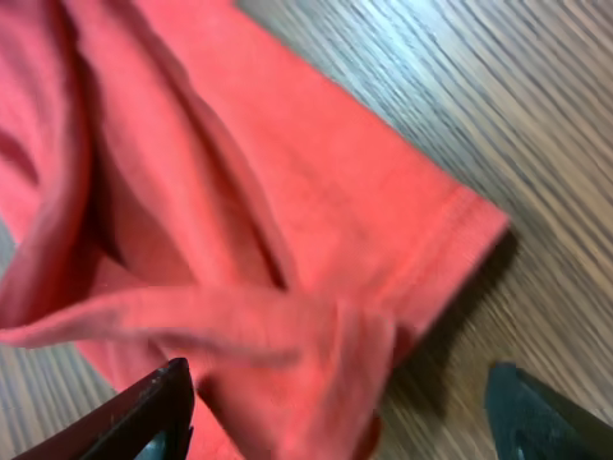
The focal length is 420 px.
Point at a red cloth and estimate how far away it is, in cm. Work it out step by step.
Position in the image: (248, 240)
Edges: (73, 340), (274, 41)
Size in the image = sqrt((274 - 73)^2 + (340 - 41)^2) = 360 px
True size: about 10.8 cm
Distance = focal length * true size / size in the image = 420 * 10.8 / 360 = 12.6 cm
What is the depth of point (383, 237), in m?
0.11
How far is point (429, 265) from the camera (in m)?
0.11
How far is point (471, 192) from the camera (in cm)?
11.0
